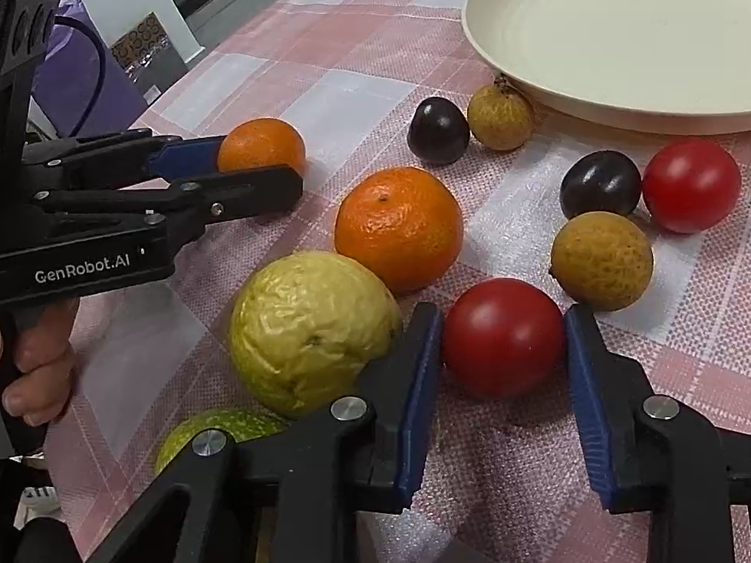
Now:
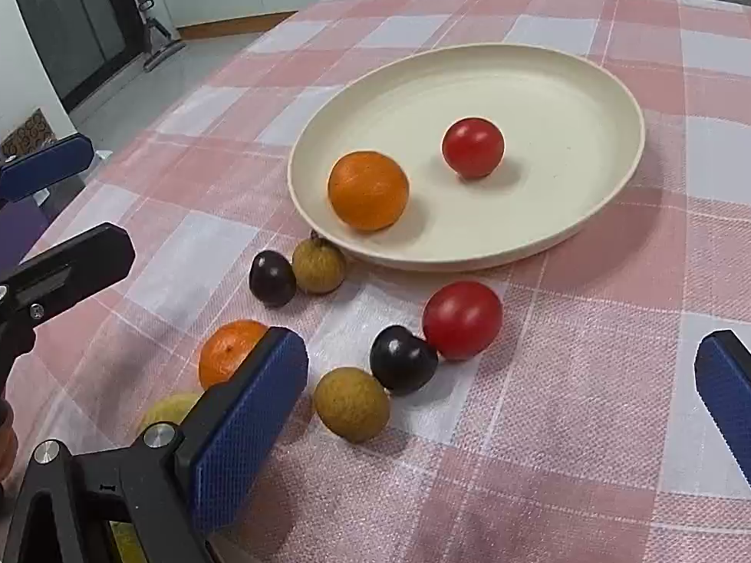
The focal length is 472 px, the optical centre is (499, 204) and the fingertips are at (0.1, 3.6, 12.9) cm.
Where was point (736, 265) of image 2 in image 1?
out of view
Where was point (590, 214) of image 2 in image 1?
out of view
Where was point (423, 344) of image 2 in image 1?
[647, 207]
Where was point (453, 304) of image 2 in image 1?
[684, 164]
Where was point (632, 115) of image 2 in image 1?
out of view
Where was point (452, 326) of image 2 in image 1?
[682, 190]
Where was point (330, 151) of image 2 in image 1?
[510, 5]
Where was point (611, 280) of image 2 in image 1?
out of view
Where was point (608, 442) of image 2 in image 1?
out of view
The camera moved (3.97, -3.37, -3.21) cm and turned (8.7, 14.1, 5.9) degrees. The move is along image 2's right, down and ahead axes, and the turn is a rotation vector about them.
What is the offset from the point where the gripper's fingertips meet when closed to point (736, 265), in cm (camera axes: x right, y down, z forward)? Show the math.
In image 1: out of view, so can't triangulate
Depth by eye ≈ 20.5 cm
Right of the camera ≈ 11.4 cm
Down from the camera ≈ 2.9 cm
From the fingertips = (right, down, depth) - fingertips = (11.4, 2.9, 20.5) - (0.1, 3.6, 12.9) = (11.3, -0.7, 7.6) cm
Between the fingers? no
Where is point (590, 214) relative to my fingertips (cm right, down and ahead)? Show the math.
In image 1: out of view, so can't triangulate
Depth by eye ≈ 20.0 cm
Right of the camera = (x - centre x) × depth / focal length = (590 - 499) × 20.0 / 472 = 3.9 cm
Down from the camera = (y - centre y) × depth / focal length = (214 - 204) × 20.0 / 472 = 0.4 cm
From the fingertips = (right, down, depth) - fingertips = (3.9, 0.4, 20.0) - (0.1, 3.6, 12.9) = (3.8, -3.2, 7.1) cm
Between the fingers? no
